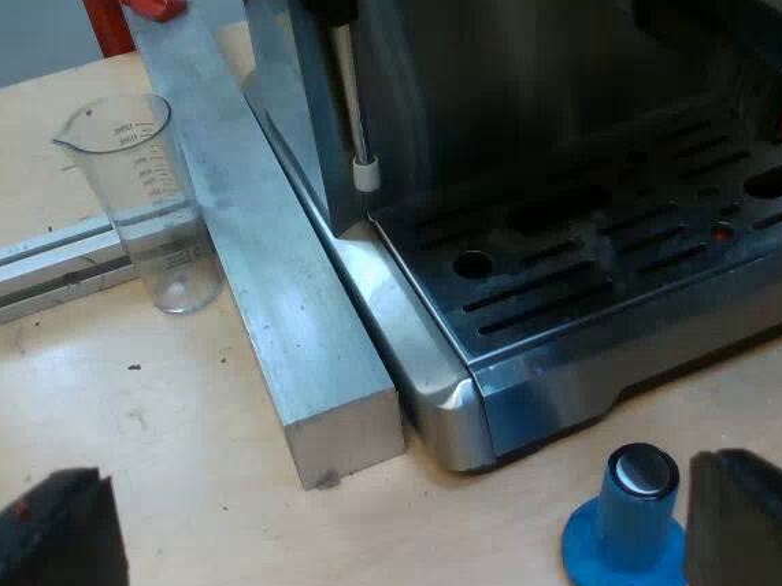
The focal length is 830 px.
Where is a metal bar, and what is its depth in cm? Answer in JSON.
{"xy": [275, 303], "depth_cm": 39.7}
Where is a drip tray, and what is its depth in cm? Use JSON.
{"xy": [536, 378], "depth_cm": 34.9}
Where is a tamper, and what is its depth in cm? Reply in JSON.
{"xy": [625, 536], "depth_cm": 30.7}
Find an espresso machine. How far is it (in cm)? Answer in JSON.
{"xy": [548, 70], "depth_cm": 40.6}
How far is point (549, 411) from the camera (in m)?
0.362
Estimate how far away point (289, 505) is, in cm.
38.0
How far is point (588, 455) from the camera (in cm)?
38.0
